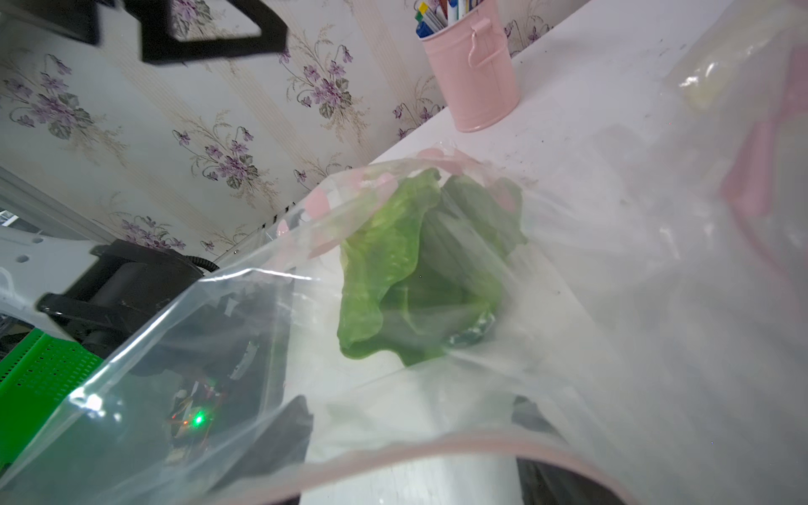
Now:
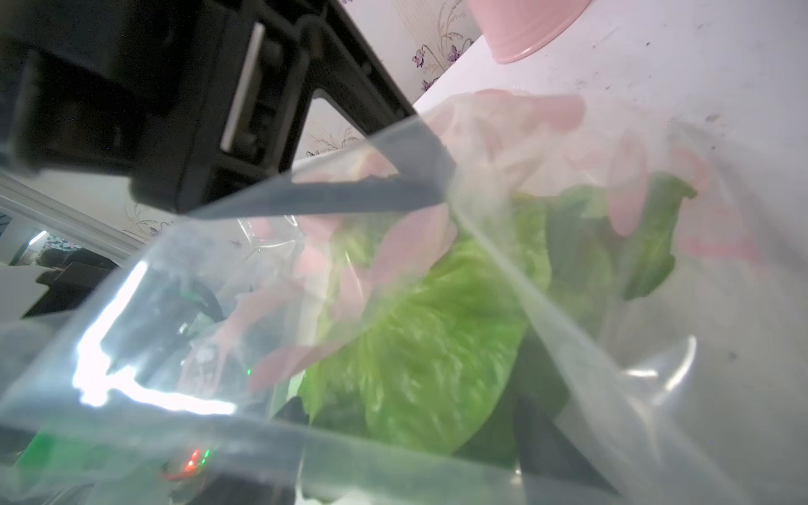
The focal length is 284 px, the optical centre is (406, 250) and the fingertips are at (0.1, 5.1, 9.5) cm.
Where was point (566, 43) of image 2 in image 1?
[500, 129]
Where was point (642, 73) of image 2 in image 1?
[538, 156]
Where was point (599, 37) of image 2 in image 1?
[519, 130]
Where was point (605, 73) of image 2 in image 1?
[520, 153]
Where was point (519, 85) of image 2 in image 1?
[466, 148]
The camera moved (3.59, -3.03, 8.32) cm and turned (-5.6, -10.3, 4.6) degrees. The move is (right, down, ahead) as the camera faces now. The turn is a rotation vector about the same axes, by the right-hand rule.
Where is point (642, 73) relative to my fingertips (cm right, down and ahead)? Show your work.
Match in image 1: (538, 156)
Lens distortion: small
Corrected for the turn = (538, 156) rotated by (5.6, 10.3, -4.6) degrees = (603, 97)
Parallax in x = 603 - 642 = -39 px
Pixels from centre = 603 - 406 = 197 px
Depth = (focal length × move right - pixels from centre × move ahead) / parallax = (284 × 3.59 - 197 × 8.32) / (-39) = (1019.56 - 1639.04) / (-39) = -619.48 / (-39) = 15.9 cm
Right of the camera ≈ 13.2 cm
Down from the camera ≈ -9.3 cm
From the fingertips = (right, down, depth) - fingertips = (13.2, -9.3, 15.9) - (0.1, 5.1, 9.5) = (13.1, -14.4, 6.4) cm
Between the fingers? no
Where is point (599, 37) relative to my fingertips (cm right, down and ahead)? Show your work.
Match in image 1: (519, 130)
Lens distortion: small
Corrected for the turn = (519, 130) rotated by (5.6, 10.3, -4.6) degrees = (578, 70)
Parallax in y = 70 - 37 = 33 px
Pixels from centre = 70 - 250 = -180 px
Depth = (focal length × move down - pixels from centre × move ahead) / parallax = (284 × (-3.03) - (-180) × 8.32) / 33 = (-860.52 - (-1497.6)) / 33 = 637.08 / 33 = 19.3 cm
Right of the camera ≈ 13.1 cm
Down from the camera ≈ -13.6 cm
From the fingertips = (right, down, depth) - fingertips = (13.1, -13.6, 19.3) - (0.1, 5.1, 9.5) = (13.0, -18.7, 9.8) cm
Between the fingers? no
